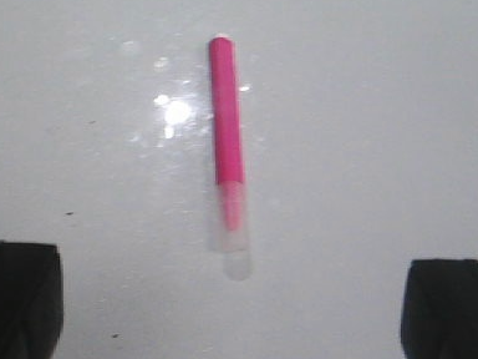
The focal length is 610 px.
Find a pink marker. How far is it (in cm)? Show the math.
Position in the image: (230, 180)
Endpoints: (218, 36), (235, 250)
Size in pixels = √((235 − 218)² + (250 − 36)²) = 215 px
Real size ≈ 12.7 cm
Distance from the camera = focal length × real size ÷ size in pixels = 610 × 12.7 ÷ 215 = 36.0 cm
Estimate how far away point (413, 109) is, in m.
0.35
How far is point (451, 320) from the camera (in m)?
0.09
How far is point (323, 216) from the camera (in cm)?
32.7
